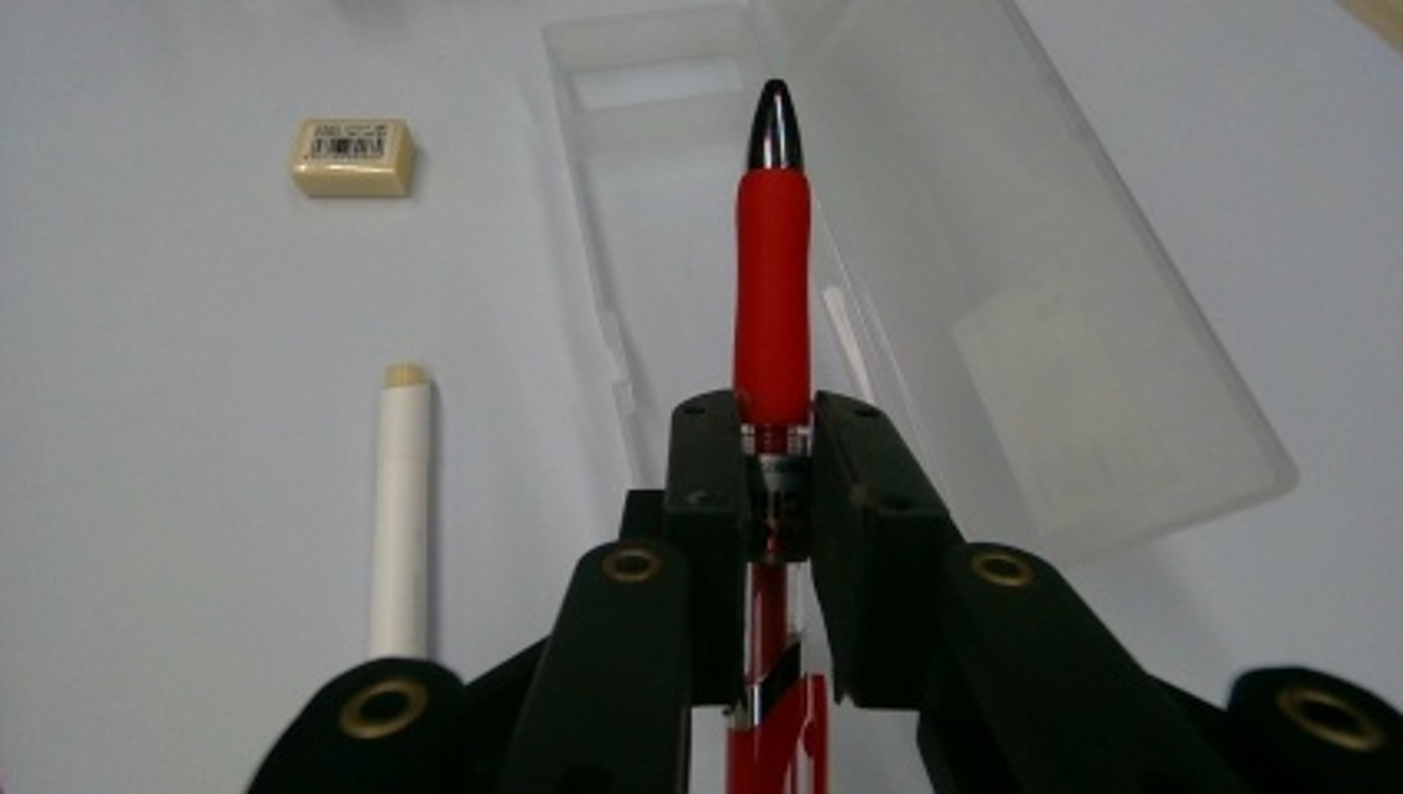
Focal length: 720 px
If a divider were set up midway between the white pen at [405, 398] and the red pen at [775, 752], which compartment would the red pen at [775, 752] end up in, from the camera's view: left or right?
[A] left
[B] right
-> B
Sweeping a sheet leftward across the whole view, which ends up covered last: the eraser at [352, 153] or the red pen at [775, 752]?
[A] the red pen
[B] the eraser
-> B
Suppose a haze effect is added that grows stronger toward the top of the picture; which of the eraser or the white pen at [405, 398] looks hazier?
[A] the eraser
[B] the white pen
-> A
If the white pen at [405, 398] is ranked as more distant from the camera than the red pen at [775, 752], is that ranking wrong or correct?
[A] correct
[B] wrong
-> A
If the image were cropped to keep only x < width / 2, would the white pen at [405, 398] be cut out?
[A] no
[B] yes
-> A
